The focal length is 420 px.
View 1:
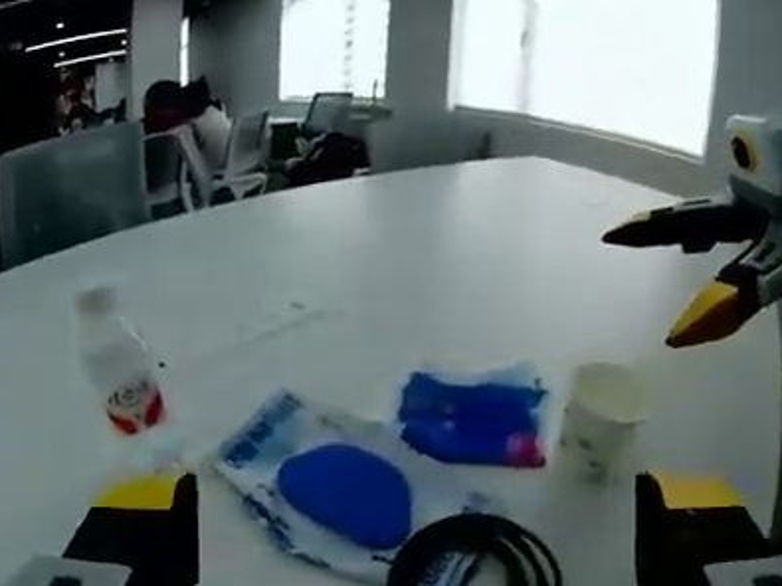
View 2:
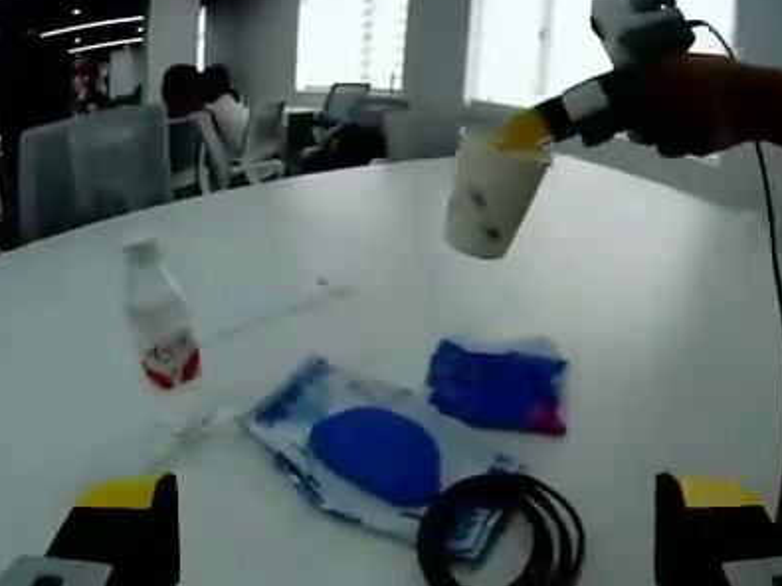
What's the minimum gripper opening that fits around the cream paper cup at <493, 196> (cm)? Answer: 5.9 centimeters.
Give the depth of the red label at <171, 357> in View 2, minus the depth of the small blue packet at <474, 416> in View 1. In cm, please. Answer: -10.4 centimeters.
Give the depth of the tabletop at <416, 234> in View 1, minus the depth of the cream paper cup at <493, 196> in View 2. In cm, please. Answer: 53.0 centimeters.
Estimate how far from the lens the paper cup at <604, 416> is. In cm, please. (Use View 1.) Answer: 28.5 centimeters.
